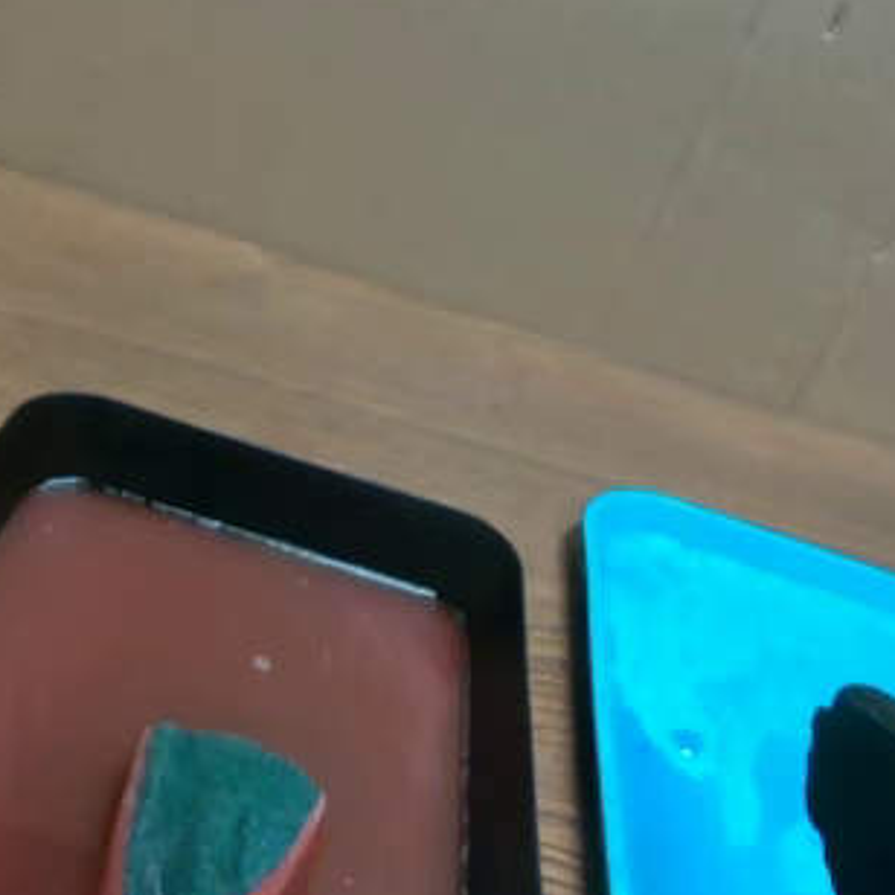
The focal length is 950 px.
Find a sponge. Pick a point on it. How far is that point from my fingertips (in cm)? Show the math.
Where the fingertips would meet: at (348, 729), depth ≈ 9.5 cm
Sponge: at (222, 803), depth ≈ 23.8 cm
Forward = object depth − fingertip depth = 23.8 − 9.5 = 14.3 cm
Right of the fingertips ≈ -3.3 cm
Down from the fingertips ≈ 6.9 cm
Total distance = √(forward² + right² + down²) = √(14.3² + (-3.3)² + 6.9²) = 16.2 cm
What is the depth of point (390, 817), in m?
0.278
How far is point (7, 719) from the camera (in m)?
0.267
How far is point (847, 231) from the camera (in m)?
0.589
